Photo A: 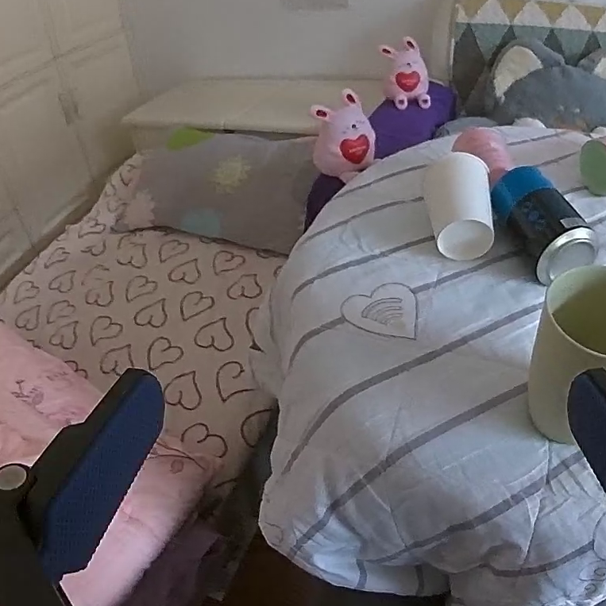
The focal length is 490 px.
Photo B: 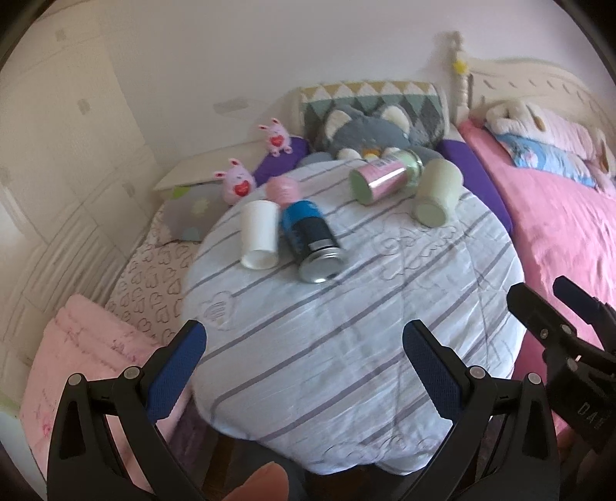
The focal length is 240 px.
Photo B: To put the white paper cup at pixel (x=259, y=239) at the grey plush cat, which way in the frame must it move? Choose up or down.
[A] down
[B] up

[B]

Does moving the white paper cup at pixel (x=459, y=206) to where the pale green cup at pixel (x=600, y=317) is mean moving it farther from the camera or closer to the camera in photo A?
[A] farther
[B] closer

[B]

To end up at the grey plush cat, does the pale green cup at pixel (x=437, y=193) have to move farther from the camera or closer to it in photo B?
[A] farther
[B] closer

[A]

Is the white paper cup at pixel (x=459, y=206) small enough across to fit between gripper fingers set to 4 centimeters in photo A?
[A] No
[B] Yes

[A]

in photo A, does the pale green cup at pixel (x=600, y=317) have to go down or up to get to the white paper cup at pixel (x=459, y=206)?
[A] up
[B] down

[A]

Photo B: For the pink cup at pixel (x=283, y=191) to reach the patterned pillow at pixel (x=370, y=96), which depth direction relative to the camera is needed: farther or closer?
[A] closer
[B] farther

[B]

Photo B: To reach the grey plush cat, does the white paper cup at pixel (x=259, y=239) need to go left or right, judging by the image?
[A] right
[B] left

[A]

